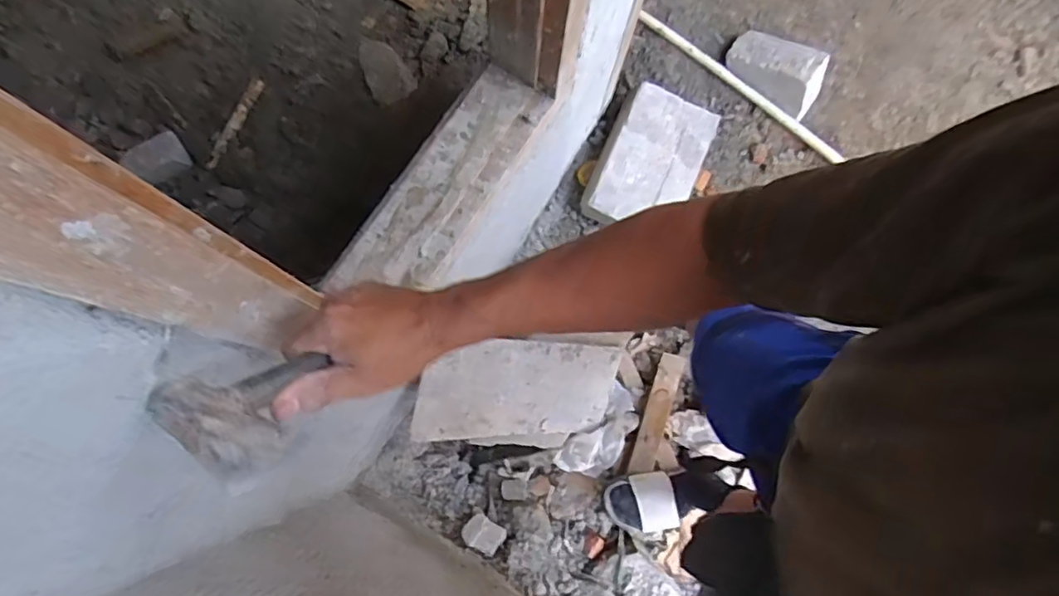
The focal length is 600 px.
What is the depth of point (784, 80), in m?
1.321
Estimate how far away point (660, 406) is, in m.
1.252
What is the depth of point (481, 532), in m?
1.162
